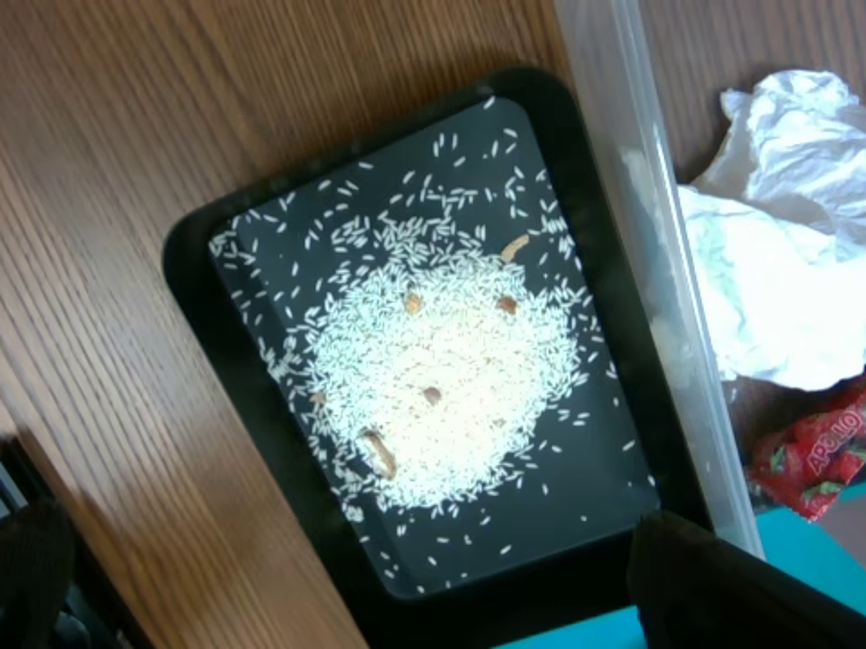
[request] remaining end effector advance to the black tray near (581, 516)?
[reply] 18.0 centimeters
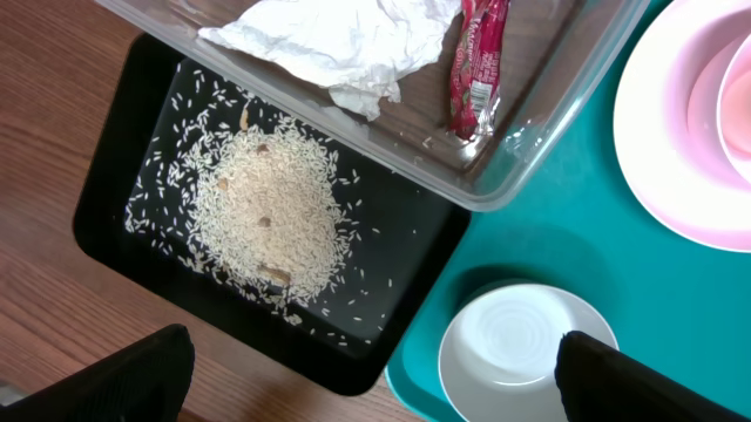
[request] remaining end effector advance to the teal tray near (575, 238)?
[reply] 18.1 centimeters
